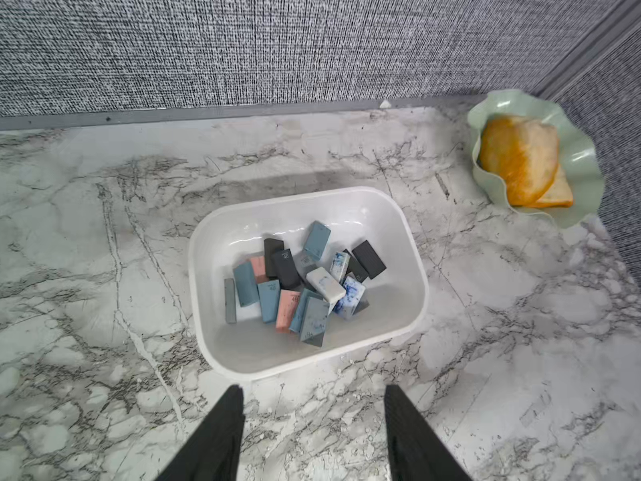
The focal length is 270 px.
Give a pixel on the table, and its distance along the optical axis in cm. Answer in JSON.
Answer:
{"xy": [41, 249], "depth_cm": 27.9}

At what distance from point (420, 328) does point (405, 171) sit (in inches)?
8.58

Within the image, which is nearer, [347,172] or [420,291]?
[420,291]

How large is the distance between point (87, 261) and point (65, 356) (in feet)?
0.30

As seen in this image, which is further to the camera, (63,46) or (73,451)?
(63,46)

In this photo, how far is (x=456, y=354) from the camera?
1.139 feet

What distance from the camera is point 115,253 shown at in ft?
0.97

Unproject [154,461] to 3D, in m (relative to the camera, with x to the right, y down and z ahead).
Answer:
(-0.158, 0.197, 0.245)

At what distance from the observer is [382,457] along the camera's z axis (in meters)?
0.29

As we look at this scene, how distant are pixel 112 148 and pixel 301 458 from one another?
0.41 meters

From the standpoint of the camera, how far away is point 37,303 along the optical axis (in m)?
0.26

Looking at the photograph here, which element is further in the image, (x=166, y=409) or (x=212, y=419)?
(x=166, y=409)

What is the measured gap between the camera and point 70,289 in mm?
273

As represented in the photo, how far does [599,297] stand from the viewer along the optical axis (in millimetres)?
431

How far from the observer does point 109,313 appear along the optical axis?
275mm

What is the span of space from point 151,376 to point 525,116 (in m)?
0.62

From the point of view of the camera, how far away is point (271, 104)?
16.67 inches

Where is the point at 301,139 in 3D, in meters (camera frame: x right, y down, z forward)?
(-0.029, -0.139, 0.399)

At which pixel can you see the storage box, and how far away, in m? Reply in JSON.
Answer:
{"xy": [203, 333], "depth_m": 0.234}
